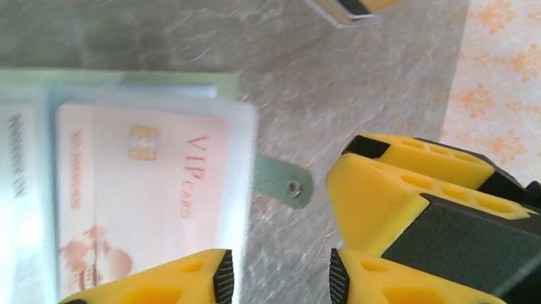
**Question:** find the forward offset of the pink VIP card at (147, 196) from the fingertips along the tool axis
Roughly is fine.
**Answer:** 40 mm.

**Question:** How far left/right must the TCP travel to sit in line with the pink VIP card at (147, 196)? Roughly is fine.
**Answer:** Left: 51 mm.

